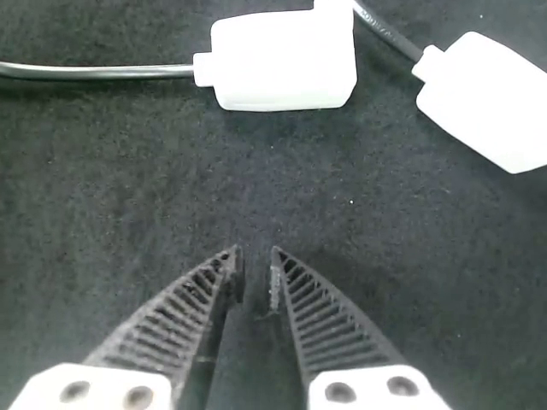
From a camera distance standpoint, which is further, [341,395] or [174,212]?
[174,212]

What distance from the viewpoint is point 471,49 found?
14.3cm

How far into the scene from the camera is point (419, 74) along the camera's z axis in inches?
5.73

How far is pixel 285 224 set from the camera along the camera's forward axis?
0.140 meters

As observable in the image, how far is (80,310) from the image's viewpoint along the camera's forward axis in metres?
0.136

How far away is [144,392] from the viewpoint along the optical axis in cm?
7.0

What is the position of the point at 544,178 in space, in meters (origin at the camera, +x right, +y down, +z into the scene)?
(0.102, -0.007, 0.143)

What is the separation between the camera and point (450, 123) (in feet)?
0.475

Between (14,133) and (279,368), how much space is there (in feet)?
0.420

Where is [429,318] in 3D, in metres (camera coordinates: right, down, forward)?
(0.057, 0.042, 0.137)

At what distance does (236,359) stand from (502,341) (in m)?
0.093

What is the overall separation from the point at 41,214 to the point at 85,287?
3.1cm

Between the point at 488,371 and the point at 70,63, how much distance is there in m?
0.188

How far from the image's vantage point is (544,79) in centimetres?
14.3

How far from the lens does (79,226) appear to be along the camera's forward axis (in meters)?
0.140

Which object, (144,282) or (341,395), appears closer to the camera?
(341,395)

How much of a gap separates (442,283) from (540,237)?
40 millimetres

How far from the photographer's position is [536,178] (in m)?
0.144

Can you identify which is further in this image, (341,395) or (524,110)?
(524,110)

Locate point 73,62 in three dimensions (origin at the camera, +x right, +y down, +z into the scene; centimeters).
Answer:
(-7.4, -5.2, 14.7)

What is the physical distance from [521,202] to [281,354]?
4.04 inches
